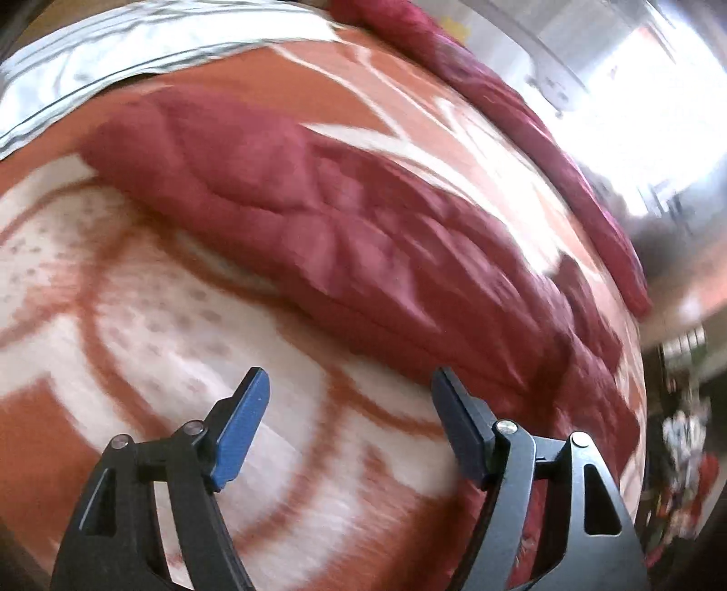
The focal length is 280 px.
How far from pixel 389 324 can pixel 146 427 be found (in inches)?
5.88

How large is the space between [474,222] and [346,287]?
0.124 meters

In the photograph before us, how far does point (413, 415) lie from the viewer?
17.4 cm

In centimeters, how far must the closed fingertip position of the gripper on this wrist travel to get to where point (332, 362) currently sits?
3.6

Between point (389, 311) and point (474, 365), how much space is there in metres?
0.072

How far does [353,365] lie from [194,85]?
34.4cm

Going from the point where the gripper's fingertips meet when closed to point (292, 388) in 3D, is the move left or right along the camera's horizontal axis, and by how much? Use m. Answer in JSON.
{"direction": "left", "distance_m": 0.031}

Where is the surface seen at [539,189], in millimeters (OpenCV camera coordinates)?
(478, -272, 549)

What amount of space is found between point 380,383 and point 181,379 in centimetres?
11.9

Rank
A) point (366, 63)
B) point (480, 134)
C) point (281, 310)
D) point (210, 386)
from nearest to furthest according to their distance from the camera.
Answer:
point (210, 386) < point (281, 310) < point (366, 63) < point (480, 134)

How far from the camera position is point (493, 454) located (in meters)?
0.063

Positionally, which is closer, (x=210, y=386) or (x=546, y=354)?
(x=210, y=386)

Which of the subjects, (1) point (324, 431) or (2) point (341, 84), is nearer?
(1) point (324, 431)

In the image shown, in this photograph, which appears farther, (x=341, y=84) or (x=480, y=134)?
(x=480, y=134)

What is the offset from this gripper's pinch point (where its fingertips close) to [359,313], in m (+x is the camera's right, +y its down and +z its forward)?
(0.006, -0.026, 0.032)

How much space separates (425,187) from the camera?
21.3cm

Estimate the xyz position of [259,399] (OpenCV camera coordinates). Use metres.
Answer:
(-0.036, 0.040, 0.102)

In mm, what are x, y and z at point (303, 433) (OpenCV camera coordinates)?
(-25, 74, 139)

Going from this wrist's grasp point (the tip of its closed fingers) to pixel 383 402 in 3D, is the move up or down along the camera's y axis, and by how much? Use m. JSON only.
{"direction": "down", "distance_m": 0.031}

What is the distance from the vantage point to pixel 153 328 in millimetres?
125

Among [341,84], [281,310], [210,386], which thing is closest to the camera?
[210,386]

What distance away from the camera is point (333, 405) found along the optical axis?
15.4 cm

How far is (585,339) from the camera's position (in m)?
0.291

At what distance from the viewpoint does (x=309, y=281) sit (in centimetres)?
15.7

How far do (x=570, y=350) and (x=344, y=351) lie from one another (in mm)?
193

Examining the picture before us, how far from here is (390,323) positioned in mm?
165

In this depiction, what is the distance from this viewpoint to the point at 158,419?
0.107 metres
